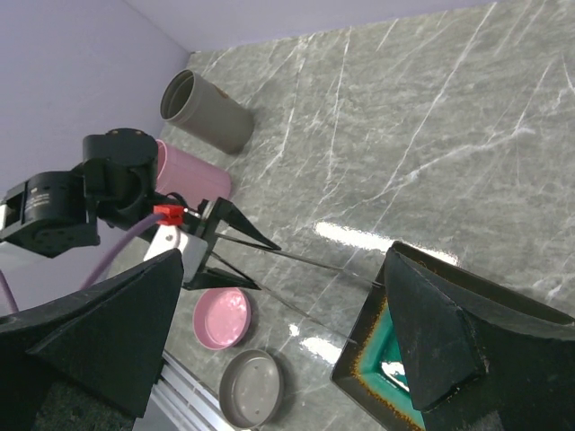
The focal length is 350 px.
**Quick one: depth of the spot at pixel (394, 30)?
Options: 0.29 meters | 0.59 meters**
0.59 meters

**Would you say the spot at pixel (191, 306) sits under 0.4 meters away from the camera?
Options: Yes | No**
No

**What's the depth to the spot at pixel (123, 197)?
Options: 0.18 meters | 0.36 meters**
0.36 meters

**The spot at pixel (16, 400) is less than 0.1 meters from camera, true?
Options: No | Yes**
Yes

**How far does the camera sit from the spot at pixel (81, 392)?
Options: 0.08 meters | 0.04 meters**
0.08 meters

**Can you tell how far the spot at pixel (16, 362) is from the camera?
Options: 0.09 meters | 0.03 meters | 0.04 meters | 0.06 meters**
0.06 meters

